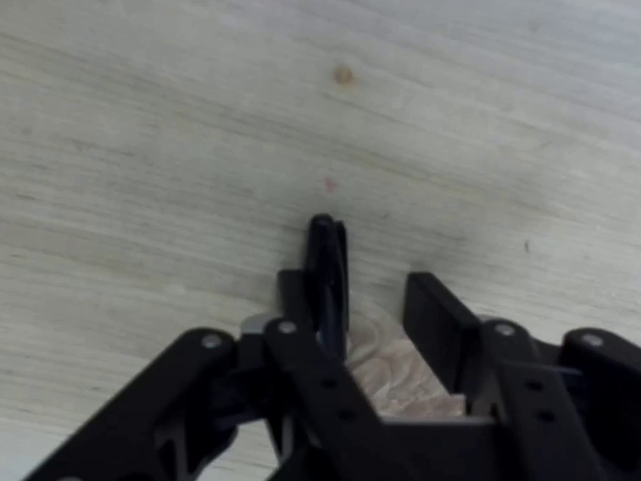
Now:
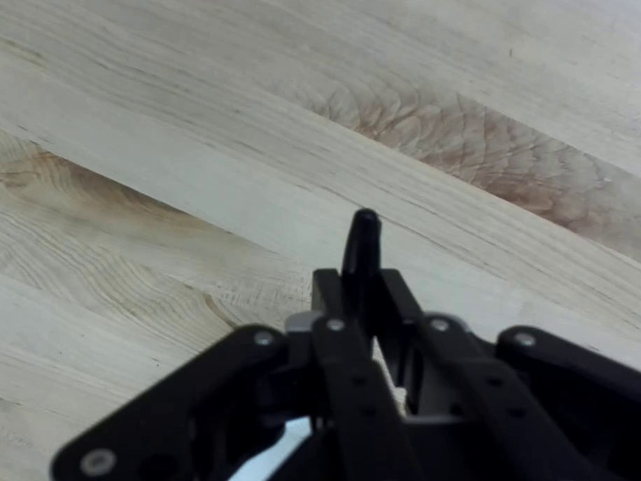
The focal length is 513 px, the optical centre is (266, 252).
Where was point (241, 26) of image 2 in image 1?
[60, 269]
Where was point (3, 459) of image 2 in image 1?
out of view
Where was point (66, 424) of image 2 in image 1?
out of view
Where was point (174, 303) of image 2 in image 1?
out of view
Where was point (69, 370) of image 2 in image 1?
out of view
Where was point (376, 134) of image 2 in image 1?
hidden
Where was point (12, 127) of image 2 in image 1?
out of view
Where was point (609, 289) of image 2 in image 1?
out of view
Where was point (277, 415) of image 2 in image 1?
on the gripper
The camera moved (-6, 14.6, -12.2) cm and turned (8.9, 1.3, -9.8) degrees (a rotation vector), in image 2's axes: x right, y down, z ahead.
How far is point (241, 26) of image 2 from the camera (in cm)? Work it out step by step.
In image 1: (60, 269)
Lens distortion: small
With the camera's turn undone = (60, 269) rotated by (-8.9, -1.3, 9.8) degrees = (37, 313)
Parallax in y = 313 - 26 = 287 px
Pixels from centre = 313 - 252 = 61 px
Depth = (focal length × move down - pixels from centre × move ahead) / parallax = (513 × 14.6 - 61 × (-12.2)) / 287 = (7489.8 - (-744.2)) / 287 = 8234 / 287 = 28.7 cm
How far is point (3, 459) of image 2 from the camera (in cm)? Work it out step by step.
In image 1: out of view, so can't triangulate
Depth ≈ 35.9 cm
